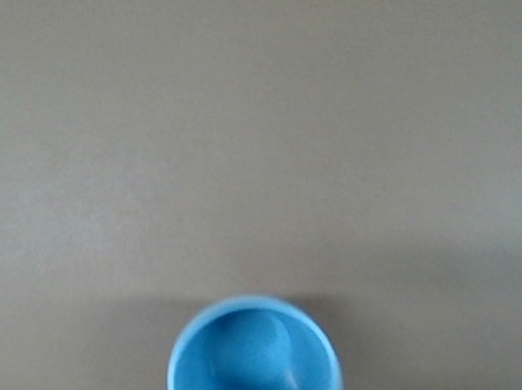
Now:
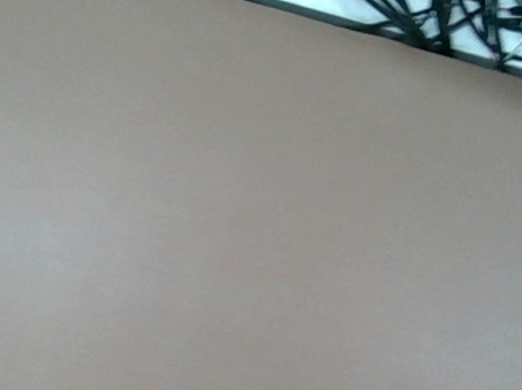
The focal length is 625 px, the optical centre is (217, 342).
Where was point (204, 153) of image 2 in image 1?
[301, 45]
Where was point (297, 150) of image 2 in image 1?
[444, 1]
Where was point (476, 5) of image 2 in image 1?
out of view
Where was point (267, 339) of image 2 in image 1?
[456, 304]
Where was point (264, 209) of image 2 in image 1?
[411, 110]
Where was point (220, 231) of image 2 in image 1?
[353, 161]
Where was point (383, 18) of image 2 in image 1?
out of view
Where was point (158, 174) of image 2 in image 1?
[237, 97]
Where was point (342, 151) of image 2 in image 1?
out of view
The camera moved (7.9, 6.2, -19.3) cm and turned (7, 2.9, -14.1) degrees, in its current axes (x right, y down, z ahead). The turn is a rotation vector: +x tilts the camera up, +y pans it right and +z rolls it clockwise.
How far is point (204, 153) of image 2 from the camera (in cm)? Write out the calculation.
Same point in image 1: (301, 45)
Lens distortion: small
Corrected for the turn = (301, 45) rotated by (-7, -2.9, 14.1) degrees = (323, 159)
Shift in x = 323 - 204 = 119 px
Pixels from centre = 323 - 217 = 106 px
Depth = (focal length · move right - pixels from centre · move ahead) / shift = (625 · 7.9 - 106 · (-19.3)) / 119 = (4937.5 - (-2045.8)) / 119 = 6983.3 / 119 = 58.7 cm
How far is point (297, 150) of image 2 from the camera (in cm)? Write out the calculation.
Same point in image 1: (444, 1)
Lens distortion: small
Corrected for the turn = (444, 1) rotated by (-7, -2.9, 14.1) degrees = (460, 155)
Shift in x = 460 - 297 = 163 px
Pixels from centre = 460 - 217 = 243 px
Depth = (focal length · move right - pixels from centre · move ahead) / shift = (625 · 7.9 - 243 · (-19.3)) / 163 = (4937.5 - (-4689.9)) / 163 = 9627.4 / 163 = 59.1 cm
